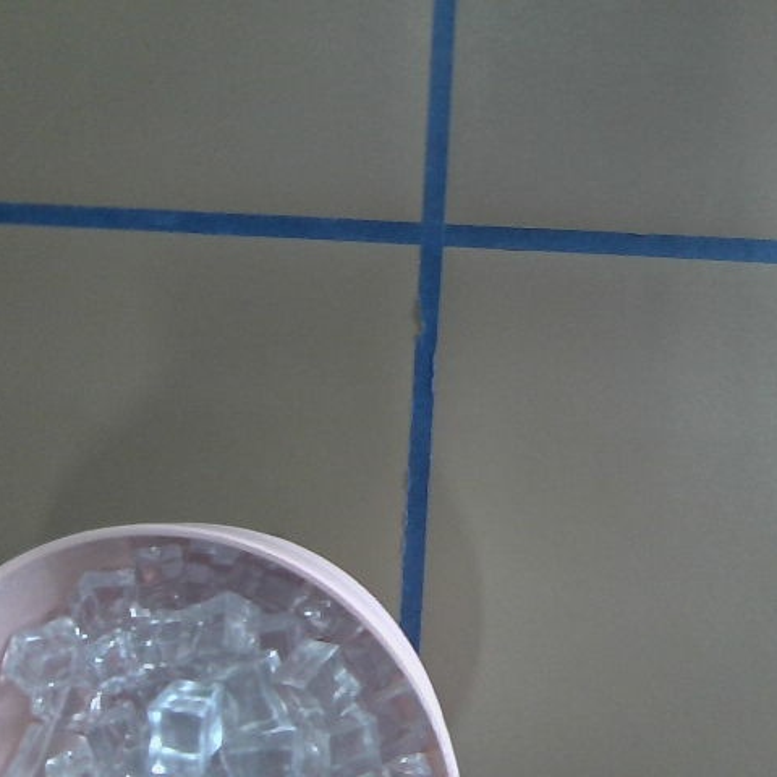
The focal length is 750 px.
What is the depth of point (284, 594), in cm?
28.1
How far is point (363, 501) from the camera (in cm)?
34.2
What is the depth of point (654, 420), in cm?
33.5
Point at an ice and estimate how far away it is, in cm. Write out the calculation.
Pixel: (185, 716)
Edge pixels: (149, 728), (222, 728)
Size in the image = 222 - 149 = 73 px
Actual size: about 2.6 cm
Distance from the camera = focal length * actual size / size in the image = 750 * 2.6 / 73 = 26.7 cm
